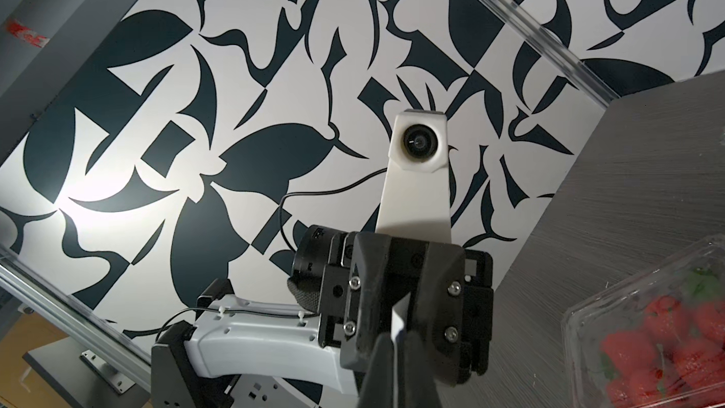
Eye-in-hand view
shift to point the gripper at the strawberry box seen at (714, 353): 10 inches right, 7 inches down
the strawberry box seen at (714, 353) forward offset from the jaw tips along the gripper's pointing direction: 5 inches
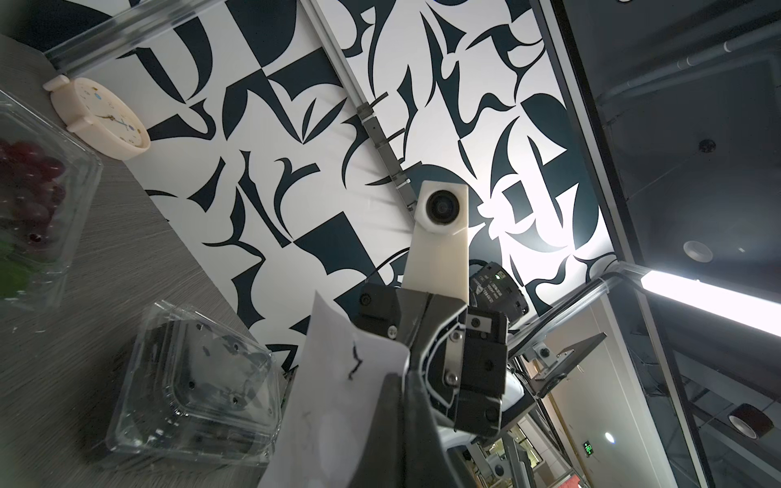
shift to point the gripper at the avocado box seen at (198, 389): 8 inches left, 7 inches down
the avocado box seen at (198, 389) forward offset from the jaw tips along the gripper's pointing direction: 5 inches
